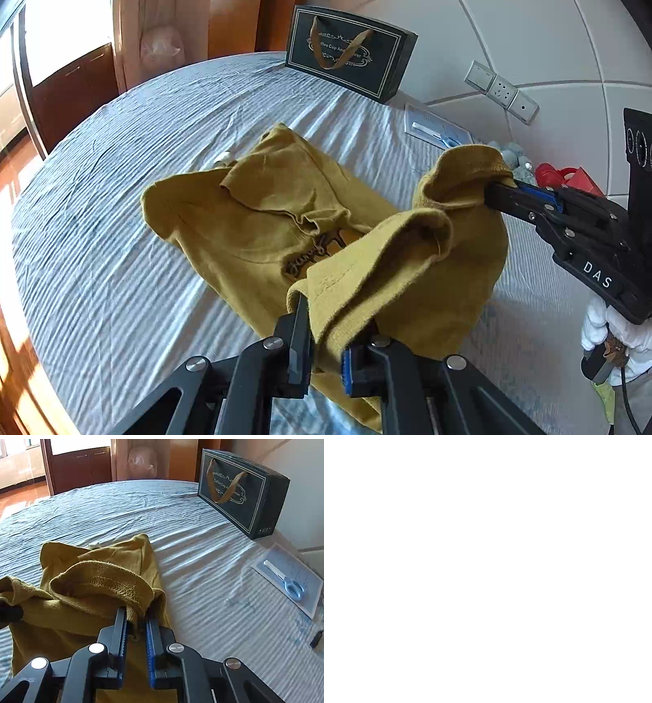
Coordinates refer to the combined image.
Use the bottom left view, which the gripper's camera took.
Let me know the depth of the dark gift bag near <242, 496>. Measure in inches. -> Roughly 17.3 in
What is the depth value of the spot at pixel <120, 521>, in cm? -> Roughly 46.6 cm
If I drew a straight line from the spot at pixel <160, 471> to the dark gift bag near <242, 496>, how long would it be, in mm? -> Roughly 1205 mm
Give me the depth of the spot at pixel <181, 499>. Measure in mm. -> Roughly 600 mm
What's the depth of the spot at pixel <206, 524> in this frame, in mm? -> Roughly 490 mm
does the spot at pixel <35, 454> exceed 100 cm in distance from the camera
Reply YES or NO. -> YES
